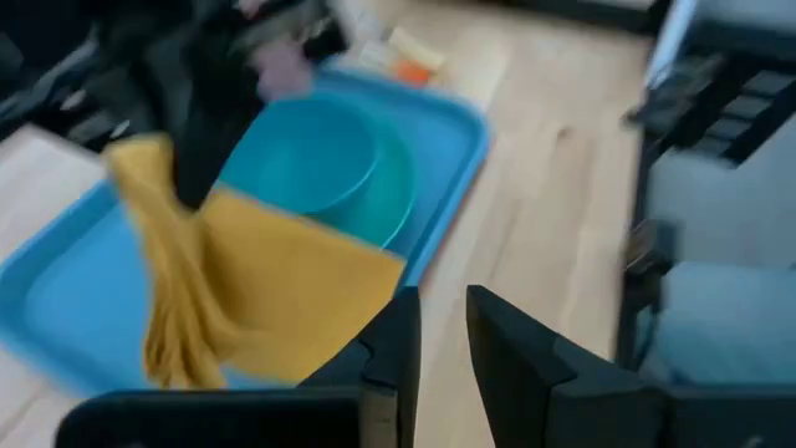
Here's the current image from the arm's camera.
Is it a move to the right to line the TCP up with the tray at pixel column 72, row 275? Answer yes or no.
No.

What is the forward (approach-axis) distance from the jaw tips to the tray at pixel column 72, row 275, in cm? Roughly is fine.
25 cm.

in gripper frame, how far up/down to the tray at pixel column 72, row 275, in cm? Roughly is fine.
12 cm down.

